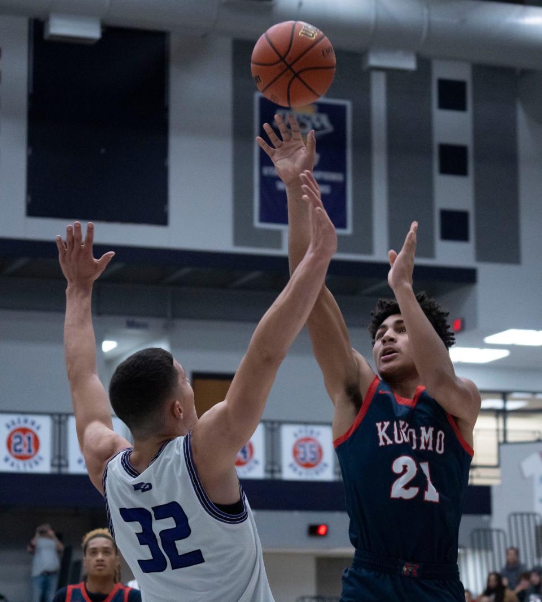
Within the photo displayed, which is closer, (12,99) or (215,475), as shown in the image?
(215,475)

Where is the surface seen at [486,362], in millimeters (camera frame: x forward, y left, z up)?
(24328, -5073, -1446)

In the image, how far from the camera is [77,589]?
7.39m

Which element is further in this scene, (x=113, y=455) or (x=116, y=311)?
(x=116, y=311)

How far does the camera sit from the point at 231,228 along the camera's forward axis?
2067 centimetres

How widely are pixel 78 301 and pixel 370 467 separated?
52.5 inches

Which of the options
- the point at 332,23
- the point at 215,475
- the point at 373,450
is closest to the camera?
the point at 215,475

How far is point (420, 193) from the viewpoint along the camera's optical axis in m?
21.7

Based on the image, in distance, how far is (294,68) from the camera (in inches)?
230

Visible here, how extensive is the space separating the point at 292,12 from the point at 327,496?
9012mm

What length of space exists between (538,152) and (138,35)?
9.01 meters

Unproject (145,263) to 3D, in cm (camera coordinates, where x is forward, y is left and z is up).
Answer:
(1978, 240, 72)

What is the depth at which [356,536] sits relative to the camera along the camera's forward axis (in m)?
4.14

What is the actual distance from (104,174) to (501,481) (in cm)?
956

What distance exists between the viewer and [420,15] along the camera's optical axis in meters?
19.1

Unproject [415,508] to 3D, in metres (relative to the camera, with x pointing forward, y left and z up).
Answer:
(4.02, -0.56, -0.80)

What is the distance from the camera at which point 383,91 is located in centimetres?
2177

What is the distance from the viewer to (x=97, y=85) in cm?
1994

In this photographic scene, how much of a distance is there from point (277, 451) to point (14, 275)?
6411 mm

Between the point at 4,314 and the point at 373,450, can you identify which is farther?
the point at 4,314

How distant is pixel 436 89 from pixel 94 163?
754 cm

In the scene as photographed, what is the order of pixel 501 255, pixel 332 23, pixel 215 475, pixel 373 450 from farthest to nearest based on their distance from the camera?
1. pixel 501 255
2. pixel 332 23
3. pixel 373 450
4. pixel 215 475

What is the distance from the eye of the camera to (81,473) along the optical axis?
1867 cm
